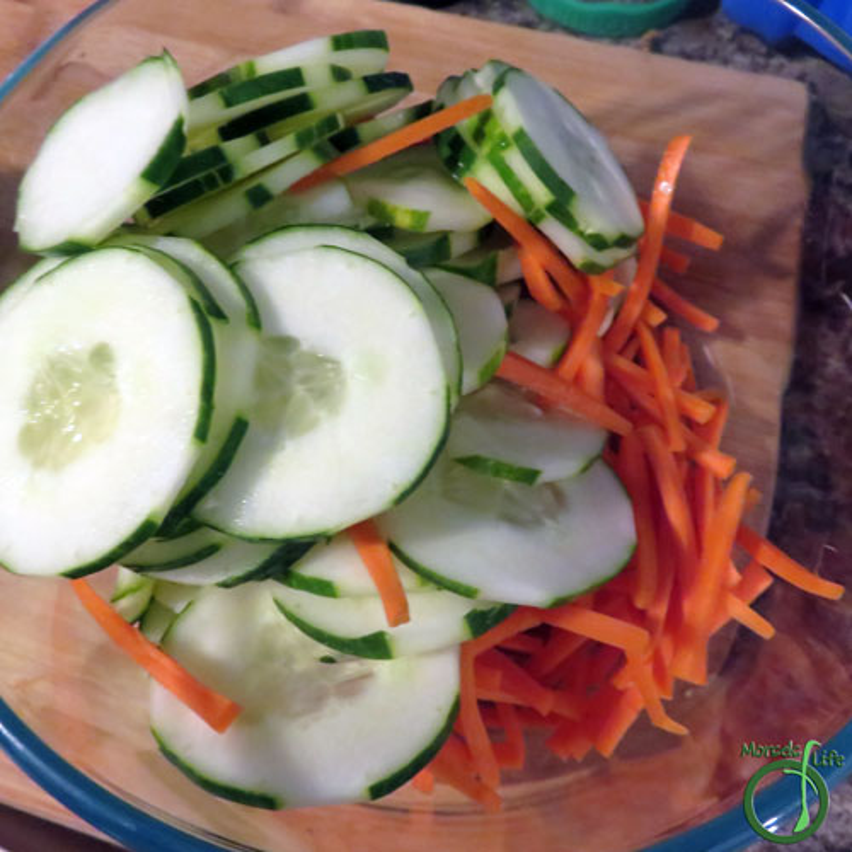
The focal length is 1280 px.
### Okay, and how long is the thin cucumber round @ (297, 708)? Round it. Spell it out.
four centimetres

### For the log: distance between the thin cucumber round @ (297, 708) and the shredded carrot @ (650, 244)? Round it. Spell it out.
ten centimetres

